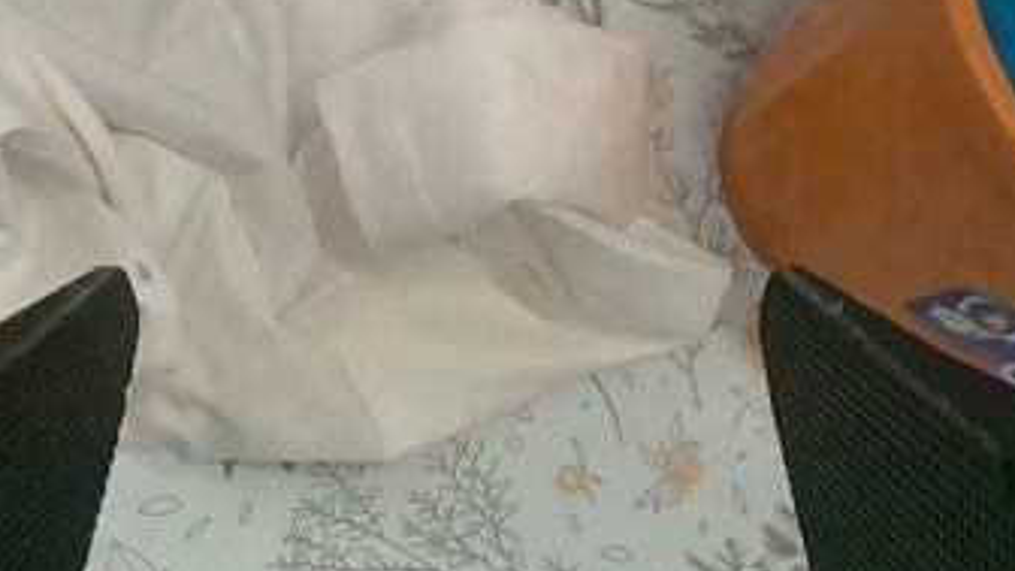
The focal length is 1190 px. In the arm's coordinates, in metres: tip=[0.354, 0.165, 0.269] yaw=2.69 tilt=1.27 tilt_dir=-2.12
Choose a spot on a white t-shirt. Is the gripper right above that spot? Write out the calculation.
White t-shirt: at (185, 128)
Spot straight below the gripper: (222, 490)
Offset right in the image ≈ -0.023 m
Offset up in the image ≈ 0.105 m
Image right, in the arm's axes = (cos(yaw), sin(yaw)) = (cos(2.69), sin(2.69)) = (-0.900, 0.436)
Image up, in the arm's axes = (-sin(yaw), cos(yaw)) = (-0.436, -0.900)
Move = offset right × image right + offset up × image up = -0.023 × (-0.900, 0.436) + 0.105 × (-0.436, -0.900) = (-0.025, -0.105) m
Goal = tip + move = (0.354, 0.165) + (-0.025, -0.105) = (0.329, 0.060) m
Distance to move = √((-0.025)² + (-0.105)²) = 0.108 m
Lined up (within 0.02 m)? 0.108 ≥ 0.02, so no
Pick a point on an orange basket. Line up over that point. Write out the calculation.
Orange basket: at (910, 158)
Spot straight below the gripper: (222, 490)
Offset right in the image ≈ 0.174 m
Offset up in the image ≈ 0.084 m
Image right, in the arm's axes = (cos(yaw), sin(yaw)) = (cos(2.69), sin(2.69)) = (-0.900, 0.436)
Image up, in the arm's axes = (-sin(yaw), cos(yaw)) = (-0.436, -0.900)
Move = offset right × image right + offset up × image up = 0.174 × (-0.900, 0.436) + 0.084 × (-0.436, -0.900) = (-0.193, 0.000) m
Goal = tip + move = (0.354, 0.165) + (-0.193, 0.000) = (0.161, 0.165) m
Distance to move = √((-0.193)² + 0.000²) = 0.193 m
Already lined up (within 0.02 m)? 0.193 ≥ 0.02, so no
